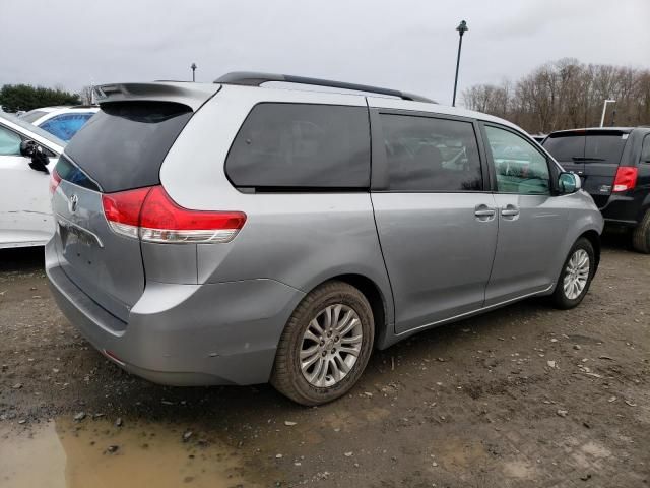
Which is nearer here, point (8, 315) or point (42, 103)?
point (8, 315)

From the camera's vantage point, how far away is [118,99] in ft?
8.87

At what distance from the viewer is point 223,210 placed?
226cm

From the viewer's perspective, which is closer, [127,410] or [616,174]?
[127,410]

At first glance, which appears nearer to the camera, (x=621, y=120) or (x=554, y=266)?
(x=554, y=266)

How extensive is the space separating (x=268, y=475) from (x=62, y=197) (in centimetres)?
188

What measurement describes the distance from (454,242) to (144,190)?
6.37ft

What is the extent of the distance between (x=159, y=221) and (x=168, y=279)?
257 millimetres

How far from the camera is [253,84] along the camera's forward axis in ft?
8.60

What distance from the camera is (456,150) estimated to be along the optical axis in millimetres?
3463

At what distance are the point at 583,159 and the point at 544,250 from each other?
162 inches

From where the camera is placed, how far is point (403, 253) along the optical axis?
2.98 meters

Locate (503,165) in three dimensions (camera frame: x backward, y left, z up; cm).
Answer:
(-378, -133, 59)

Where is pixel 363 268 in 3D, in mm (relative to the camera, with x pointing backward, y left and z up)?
(-2779, -210, -137)

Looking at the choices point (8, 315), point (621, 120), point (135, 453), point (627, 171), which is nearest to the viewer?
point (135, 453)

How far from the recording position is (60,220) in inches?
115

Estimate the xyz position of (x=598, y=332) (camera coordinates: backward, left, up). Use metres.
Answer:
(-4.24, -2.30, -0.75)

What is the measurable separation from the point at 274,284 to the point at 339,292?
1.47 ft

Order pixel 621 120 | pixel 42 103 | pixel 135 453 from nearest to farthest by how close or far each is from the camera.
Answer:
pixel 135 453 → pixel 42 103 → pixel 621 120

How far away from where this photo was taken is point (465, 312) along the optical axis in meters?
3.57

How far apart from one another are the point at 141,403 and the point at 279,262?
124cm

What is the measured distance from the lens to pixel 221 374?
241cm

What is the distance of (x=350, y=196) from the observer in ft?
9.05
